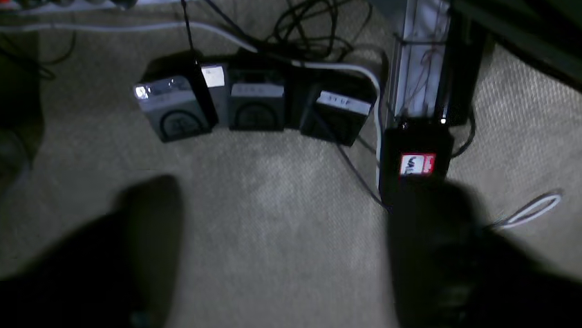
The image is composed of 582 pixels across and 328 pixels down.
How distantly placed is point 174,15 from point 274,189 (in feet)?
1.083

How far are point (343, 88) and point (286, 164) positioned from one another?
17.6cm

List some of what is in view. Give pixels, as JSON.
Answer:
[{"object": "red name sticker", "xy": [417, 163]}]

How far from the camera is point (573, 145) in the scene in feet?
2.184

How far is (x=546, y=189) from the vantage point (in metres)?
0.717

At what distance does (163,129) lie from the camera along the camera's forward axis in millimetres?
592

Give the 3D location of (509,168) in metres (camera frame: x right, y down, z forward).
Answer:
(0.406, 0.009, 0.698)

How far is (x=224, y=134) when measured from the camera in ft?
2.126

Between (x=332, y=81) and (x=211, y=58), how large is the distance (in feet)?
0.595

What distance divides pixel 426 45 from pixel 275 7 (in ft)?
0.674

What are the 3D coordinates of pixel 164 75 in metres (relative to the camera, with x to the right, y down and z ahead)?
(-0.182, -0.125, 0.553)

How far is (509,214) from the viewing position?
757 mm

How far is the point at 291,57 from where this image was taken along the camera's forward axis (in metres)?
0.565

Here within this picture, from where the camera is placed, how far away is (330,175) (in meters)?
0.681

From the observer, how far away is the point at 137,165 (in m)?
0.680
